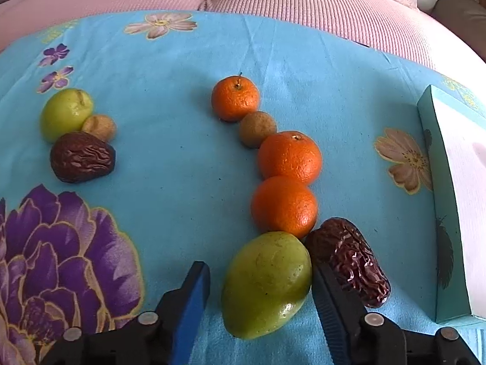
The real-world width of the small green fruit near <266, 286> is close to 3.6 centimetres.
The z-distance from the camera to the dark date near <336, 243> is 12.3 centimetres.
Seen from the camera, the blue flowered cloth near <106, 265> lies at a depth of 12.1 centimetres.
